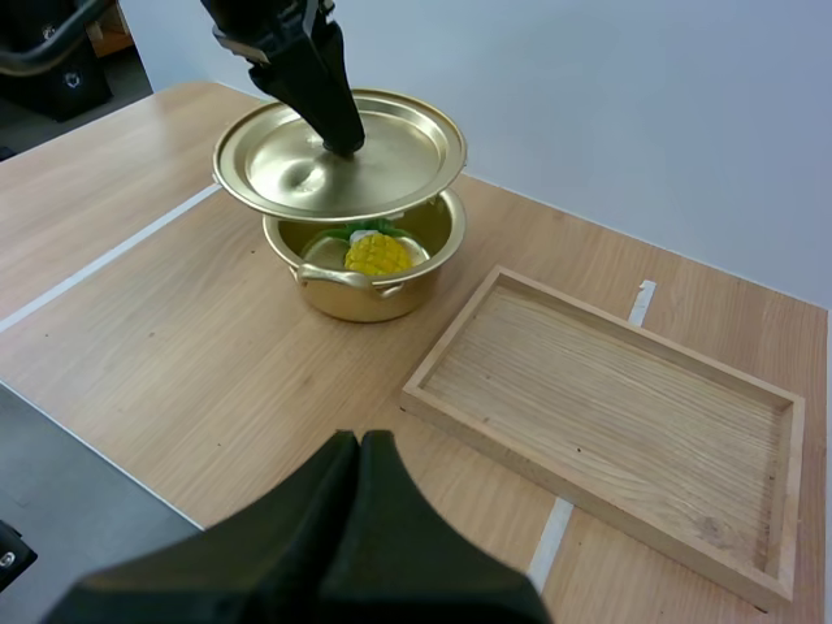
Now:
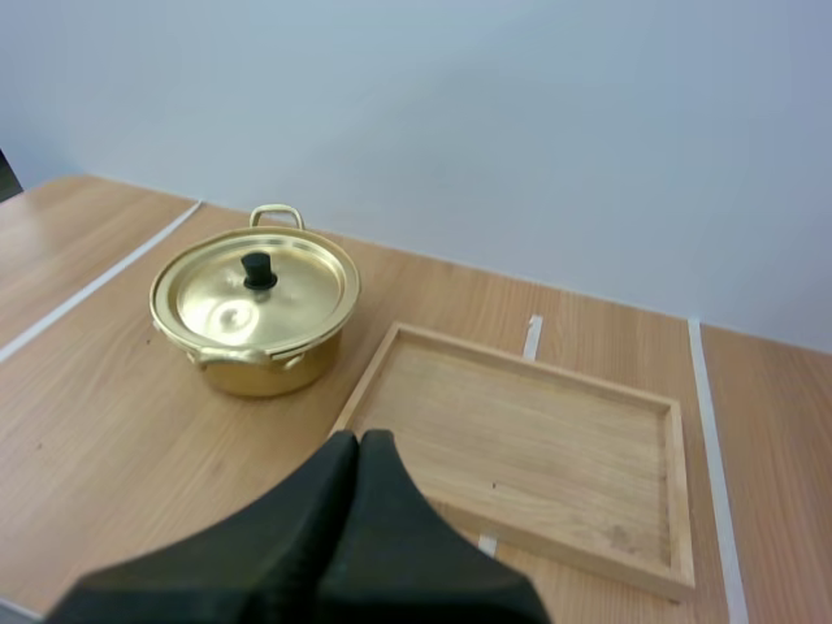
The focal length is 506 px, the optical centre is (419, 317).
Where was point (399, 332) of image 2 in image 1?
[500, 276]
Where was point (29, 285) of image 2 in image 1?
[153, 183]
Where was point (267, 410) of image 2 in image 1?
[358, 334]
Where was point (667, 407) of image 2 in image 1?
[789, 403]
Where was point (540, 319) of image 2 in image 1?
[652, 284]
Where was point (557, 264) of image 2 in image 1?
[682, 228]
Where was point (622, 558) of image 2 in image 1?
[710, 552]
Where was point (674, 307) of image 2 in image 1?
[814, 294]
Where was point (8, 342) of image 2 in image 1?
[132, 234]
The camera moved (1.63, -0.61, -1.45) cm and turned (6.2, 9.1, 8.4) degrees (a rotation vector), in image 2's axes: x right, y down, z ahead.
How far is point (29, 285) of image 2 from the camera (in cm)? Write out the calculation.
Same point in image 1: (153, 183)
Lens distortion: small
Corrected for the turn = (153, 183) rotated by (-6.2, -9.1, -8.4) degrees = (32, 279)
Parallax in y = 279 - 285 = -6 px, too small to triangulate
Depth by eye ≈ 51.2 cm
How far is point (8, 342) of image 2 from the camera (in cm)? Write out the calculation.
Same point in image 1: (132, 234)
Lens distortion: small
Corrected for the turn = (132, 234) rotated by (-6.2, -9.1, -8.4) degrees = (11, 337)
Parallax in y = 337 - 342 = -5 px, too small to triangulate
Depth by eye ≈ 45.1 cm
